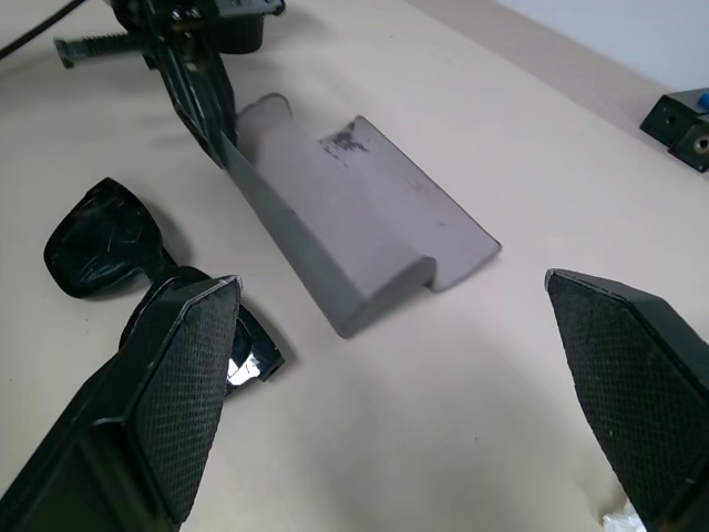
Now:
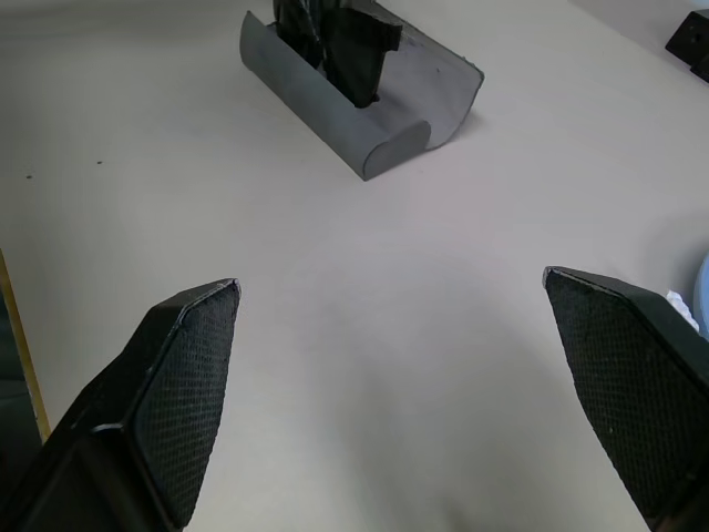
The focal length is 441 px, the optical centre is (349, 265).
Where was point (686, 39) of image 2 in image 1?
[660, 120]
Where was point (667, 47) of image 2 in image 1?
[642, 127]
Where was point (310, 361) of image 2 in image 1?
out of view
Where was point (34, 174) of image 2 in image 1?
out of view
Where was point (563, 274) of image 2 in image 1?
on the gripper
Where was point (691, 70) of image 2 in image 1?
[669, 151]
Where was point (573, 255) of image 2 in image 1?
hidden
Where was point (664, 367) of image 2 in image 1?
on the gripper
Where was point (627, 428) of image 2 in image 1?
on the gripper
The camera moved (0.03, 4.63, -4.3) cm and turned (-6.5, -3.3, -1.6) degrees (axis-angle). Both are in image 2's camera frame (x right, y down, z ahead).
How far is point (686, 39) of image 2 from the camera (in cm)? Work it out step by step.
Same point in image 1: (660, 120)
Lens distortion: small
Without the rotation = (660, 120) rotated by (6.5, 3.3, 1.6) degrees = (721, 64)
Parallax in x = 721 - 686 = 35 px
Pixels from centre = 721 - 349 = 372 px
Depth = (focal length * move right - pixels from centre * move ahead) / parallax = (441 * 0.03 - 372 * (-4.3)) / 35 = (13.23 - (-1599.6)) / 35 = 1612.83 / 35 = 46.1 cm
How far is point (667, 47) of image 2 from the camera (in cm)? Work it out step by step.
Same point in image 1: (642, 127)
Lens distortion: small
Without the rotation = (642, 127) rotated by (6.5, 3.3, 1.6) degrees = (699, 72)
Parallax in x = 699 - 667 = 32 px
Pixels from centre = 699 - 349 = 350 px
Depth = (focal length * move right - pixels from centre * move ahead) / parallax = (441 * 0.03 - 350 * (-4.3)) / 32 = (13.23 - (-1505)) / 32 = 1518.23 / 32 = 47.4 cm
